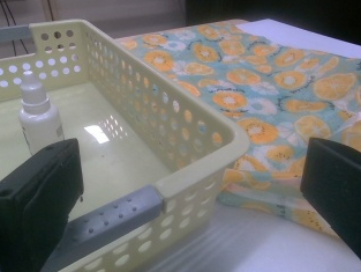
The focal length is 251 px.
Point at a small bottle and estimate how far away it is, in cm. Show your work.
Pixel: (39, 117)
Edges: (19, 116), (51, 104)
Size in the image = √((51 - 19)² + (116 - 104)²) = 34 px
Actual size ≈ 2.6 cm
Distance = focal length × actual size / size in the image = 251 × 2.6 / 34 = 19.2 cm
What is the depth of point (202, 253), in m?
0.175
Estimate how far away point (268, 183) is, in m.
0.191
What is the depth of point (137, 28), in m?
1.679
